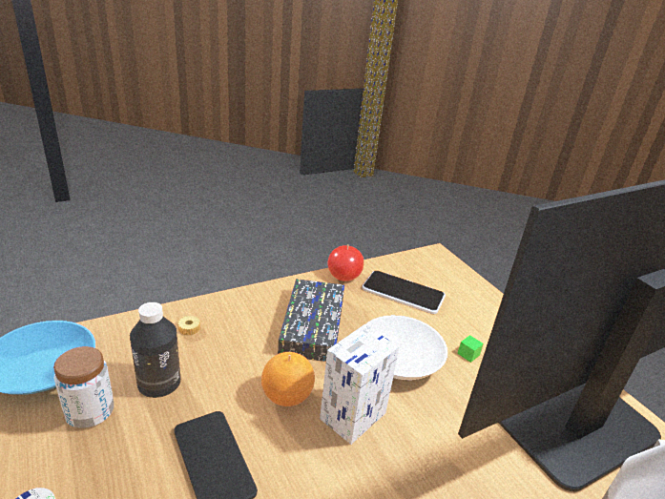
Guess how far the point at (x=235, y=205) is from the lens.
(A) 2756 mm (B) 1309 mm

A

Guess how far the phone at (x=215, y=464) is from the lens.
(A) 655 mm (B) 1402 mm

A

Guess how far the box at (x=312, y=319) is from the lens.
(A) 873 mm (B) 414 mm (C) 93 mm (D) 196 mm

A

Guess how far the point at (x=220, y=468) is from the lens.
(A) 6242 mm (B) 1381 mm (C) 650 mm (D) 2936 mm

C

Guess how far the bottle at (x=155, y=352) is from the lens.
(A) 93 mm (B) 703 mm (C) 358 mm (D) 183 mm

B

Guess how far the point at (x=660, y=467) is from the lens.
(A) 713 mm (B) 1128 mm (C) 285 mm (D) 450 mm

D

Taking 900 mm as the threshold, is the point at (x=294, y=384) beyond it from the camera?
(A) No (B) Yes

A

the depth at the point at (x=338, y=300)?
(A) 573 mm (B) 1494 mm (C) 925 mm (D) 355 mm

C

